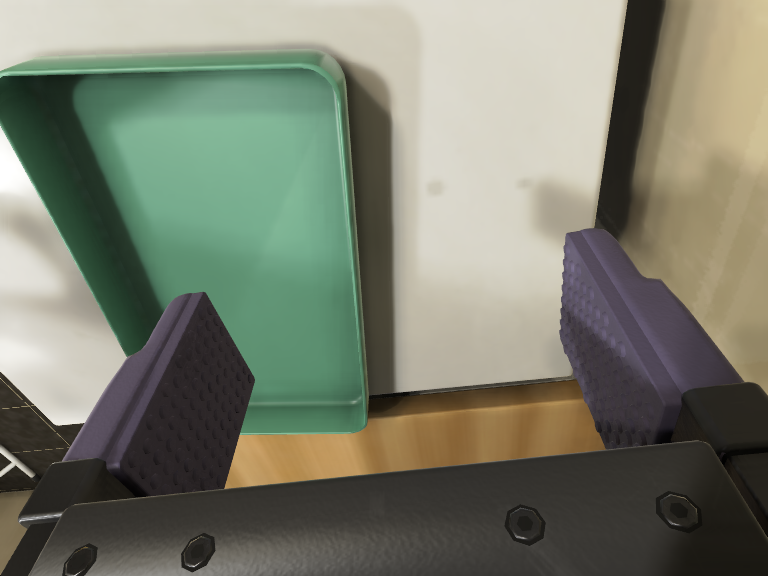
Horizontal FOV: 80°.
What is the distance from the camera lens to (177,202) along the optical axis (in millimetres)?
338

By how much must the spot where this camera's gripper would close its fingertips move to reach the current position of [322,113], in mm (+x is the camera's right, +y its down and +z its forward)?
(-41, -121, 166)

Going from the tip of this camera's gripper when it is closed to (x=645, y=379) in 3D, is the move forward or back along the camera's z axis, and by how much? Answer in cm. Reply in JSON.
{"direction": "back", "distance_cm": 5.2}

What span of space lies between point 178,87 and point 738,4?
0.333 metres

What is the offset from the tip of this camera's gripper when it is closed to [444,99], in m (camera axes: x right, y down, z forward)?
(0.037, -0.129, 0.164)

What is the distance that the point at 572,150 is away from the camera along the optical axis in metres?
0.315

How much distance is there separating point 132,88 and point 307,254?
0.159 metres

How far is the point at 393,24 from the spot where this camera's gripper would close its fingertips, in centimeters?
21.2

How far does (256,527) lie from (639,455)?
0.052m

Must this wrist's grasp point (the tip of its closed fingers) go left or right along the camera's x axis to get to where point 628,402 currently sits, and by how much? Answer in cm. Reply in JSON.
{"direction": "right", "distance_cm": 4.5}

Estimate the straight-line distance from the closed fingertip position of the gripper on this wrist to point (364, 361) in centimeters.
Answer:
28.7

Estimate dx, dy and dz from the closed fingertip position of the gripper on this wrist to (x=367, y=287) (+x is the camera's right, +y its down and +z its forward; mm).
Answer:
(-16, -8, 260)

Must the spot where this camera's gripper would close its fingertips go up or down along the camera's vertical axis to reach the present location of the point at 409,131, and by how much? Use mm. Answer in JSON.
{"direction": "up", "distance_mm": 112}

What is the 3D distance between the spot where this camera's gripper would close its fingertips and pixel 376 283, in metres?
0.258

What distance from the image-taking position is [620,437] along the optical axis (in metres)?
0.096

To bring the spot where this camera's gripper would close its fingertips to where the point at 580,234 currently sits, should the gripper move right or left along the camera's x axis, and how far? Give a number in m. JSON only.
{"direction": "right", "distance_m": 0.046}

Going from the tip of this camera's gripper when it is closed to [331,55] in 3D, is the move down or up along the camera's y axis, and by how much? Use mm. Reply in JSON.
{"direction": "up", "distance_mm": 149}

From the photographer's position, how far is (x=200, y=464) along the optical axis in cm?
11.1

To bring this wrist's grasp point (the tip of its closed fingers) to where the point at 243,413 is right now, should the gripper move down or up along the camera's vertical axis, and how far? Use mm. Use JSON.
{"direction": "down", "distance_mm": 30}

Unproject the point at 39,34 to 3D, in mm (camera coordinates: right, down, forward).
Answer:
(-204, -150, 273)
